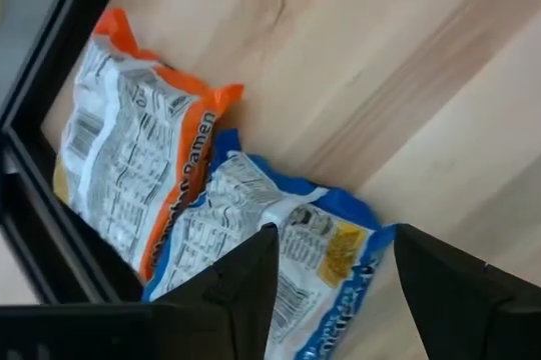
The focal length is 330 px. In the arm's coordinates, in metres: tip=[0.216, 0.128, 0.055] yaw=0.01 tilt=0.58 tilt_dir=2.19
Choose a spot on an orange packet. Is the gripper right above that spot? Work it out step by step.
Orange packet: pixel (134, 159)
Spot straight below the gripper: (356, 235)
Error right in the picture ≈ -0.111 m
Error up in the picture ≈ 0.038 m
Picture right, in the arm's axes = (cos(yaw), sin(yaw)) = (cos(0.01), sin(0.01)) = (1.000, 0.010)
Picture up, in the arm's axes = (-sin(yaw), cos(yaw)) = (-0.010, 1.000)
Move = error right · picture right + error up · picture up = -0.111 · (1.000, 0.010) + 0.038 · (-0.010, 1.000) = (-0.111, 0.037) m
Target = tip + move = (0.216, 0.128) + (-0.111, 0.037) = (0.105, 0.165) m
Length of the move = √((-0.111)² + 0.037²) = 0.117 m
Lined up (within 0.02 m)? 0.117 ≥ 0.02, so no
